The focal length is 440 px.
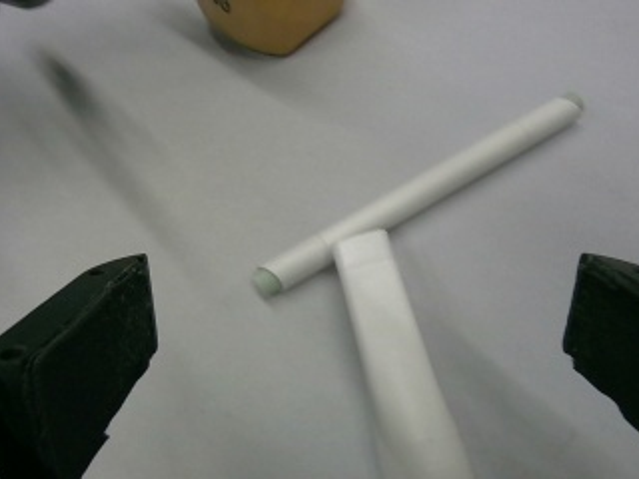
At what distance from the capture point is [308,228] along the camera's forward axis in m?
0.174

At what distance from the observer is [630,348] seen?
7.4cm

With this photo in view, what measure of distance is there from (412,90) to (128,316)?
0.540ft

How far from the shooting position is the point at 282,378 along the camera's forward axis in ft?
0.484

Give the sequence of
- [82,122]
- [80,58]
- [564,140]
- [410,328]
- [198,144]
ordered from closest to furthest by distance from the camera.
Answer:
1. [410,328]
2. [564,140]
3. [198,144]
4. [82,122]
5. [80,58]

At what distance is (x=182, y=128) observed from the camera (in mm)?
211

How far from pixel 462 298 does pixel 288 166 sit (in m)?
0.091

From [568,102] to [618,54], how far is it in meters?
0.051

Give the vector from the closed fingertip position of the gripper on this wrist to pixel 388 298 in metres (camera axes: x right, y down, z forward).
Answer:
(0.013, 0.012, 0.021)

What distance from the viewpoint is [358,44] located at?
22.0cm

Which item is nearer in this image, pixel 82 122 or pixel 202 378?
pixel 202 378

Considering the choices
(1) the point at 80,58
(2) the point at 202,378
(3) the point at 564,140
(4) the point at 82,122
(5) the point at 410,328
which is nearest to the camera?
(5) the point at 410,328

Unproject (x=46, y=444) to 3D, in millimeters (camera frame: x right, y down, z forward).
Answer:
(-38, 29, 60)

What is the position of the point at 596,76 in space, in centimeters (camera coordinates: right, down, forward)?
(12.0, -7.1, 18.8)

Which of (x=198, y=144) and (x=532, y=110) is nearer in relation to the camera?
(x=532, y=110)

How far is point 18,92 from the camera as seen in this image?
0.247 meters

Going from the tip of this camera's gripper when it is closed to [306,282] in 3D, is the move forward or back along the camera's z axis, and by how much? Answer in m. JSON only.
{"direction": "forward", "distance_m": 0.051}

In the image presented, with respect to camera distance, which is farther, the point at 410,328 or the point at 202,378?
the point at 202,378

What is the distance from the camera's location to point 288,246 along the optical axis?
0.171 metres

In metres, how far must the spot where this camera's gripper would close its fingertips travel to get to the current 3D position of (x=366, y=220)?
0.050

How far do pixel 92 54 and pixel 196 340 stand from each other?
194mm

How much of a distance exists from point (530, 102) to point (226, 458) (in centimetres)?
18.3

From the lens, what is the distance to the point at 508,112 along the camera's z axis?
18.6 centimetres

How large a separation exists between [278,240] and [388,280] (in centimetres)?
5.4

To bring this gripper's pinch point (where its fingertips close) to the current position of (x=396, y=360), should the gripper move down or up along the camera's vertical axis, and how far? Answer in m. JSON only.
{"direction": "down", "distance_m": 0.028}

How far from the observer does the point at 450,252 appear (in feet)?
0.525

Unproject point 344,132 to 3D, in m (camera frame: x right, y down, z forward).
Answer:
(0.011, -0.048, 0.194)
